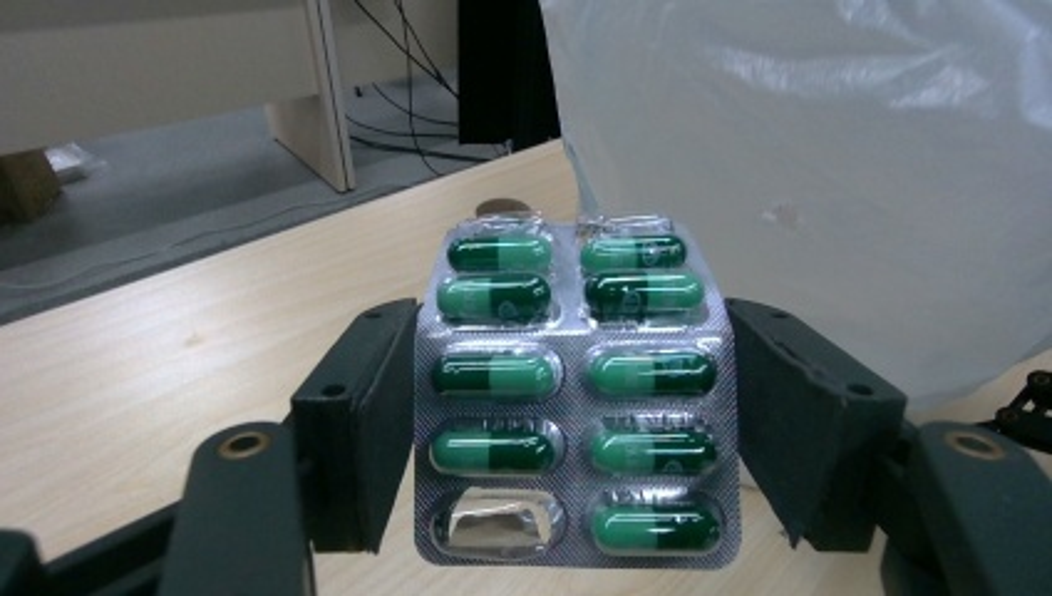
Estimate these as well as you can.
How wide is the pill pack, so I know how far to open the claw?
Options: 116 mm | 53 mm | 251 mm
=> 53 mm
